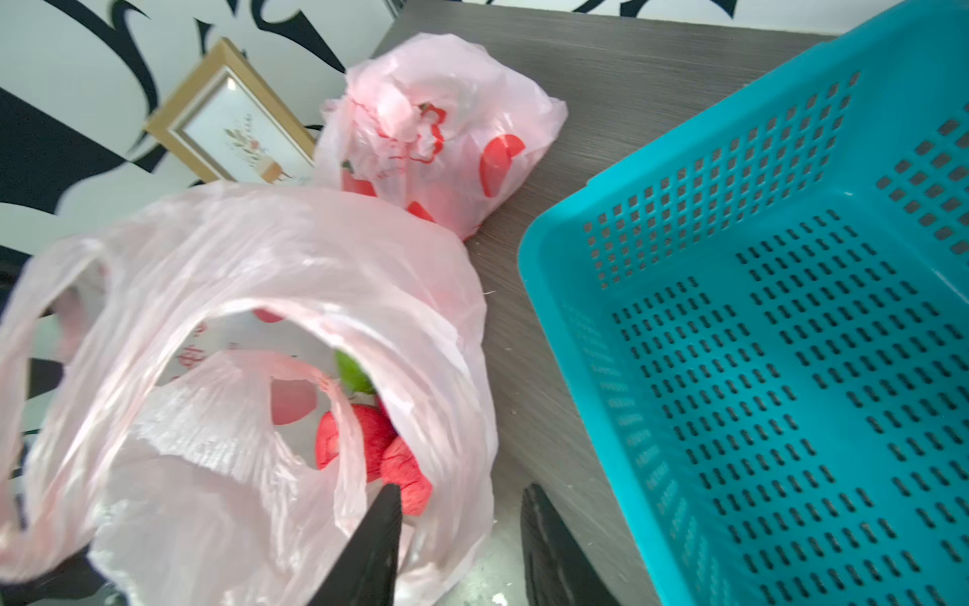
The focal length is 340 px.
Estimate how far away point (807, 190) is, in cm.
25.1
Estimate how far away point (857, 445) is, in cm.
20.7
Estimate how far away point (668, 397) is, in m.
0.25
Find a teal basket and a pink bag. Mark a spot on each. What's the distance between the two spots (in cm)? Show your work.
Teal basket: pixel (748, 274), depth ≈ 25.8 cm
Pink bag: pixel (442, 127), depth ≈ 27.6 cm
Difference across the image ≈ 26.1 cm
Depth difference = 27.6 − 25.8 = 1.8 cm
Distance = √(difference across the image² + depth difference²) = √(26.1² + 1.8²) = 26.2 cm
